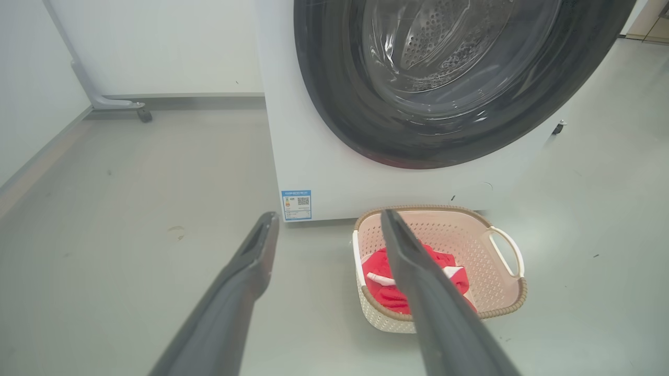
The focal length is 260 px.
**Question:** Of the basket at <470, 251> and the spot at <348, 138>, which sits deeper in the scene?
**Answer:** basket at <470, 251>

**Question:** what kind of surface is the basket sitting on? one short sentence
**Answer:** It's sitting on a smooth, light grey floor.

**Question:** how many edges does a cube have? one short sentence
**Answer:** A cube has 12 edges.

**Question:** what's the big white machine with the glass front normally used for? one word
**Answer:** Washing

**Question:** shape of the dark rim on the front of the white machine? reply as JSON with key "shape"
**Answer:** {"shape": "round"}

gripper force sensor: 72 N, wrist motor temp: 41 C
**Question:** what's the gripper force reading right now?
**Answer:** 72 N

